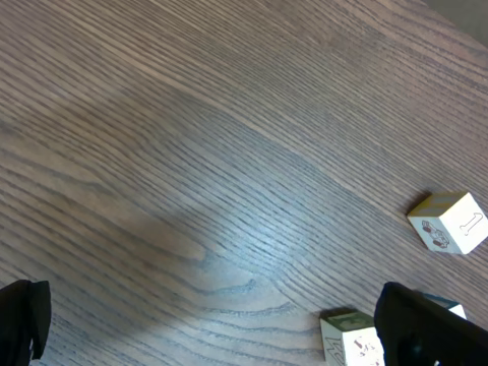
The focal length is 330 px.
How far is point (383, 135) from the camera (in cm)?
24.5
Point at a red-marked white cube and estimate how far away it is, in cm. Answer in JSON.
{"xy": [449, 221], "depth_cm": 21.2}
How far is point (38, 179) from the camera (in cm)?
20.8
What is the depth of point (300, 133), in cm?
23.6
